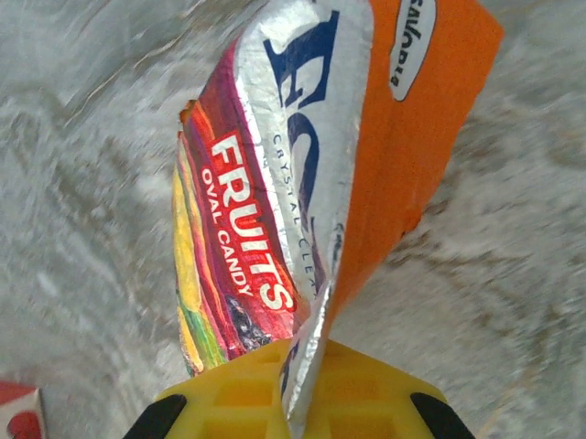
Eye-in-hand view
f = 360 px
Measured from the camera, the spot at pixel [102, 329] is 24.5 cm away.
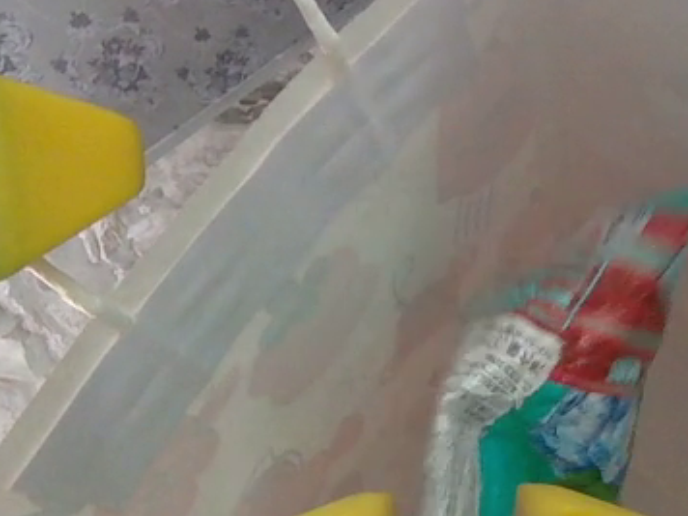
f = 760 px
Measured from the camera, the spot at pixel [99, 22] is 51.5 cm away.
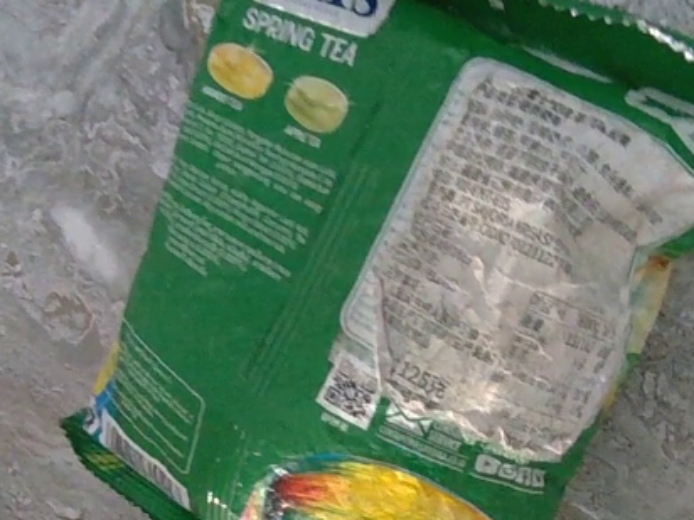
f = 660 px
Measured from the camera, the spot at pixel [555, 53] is 12.1 cm away.
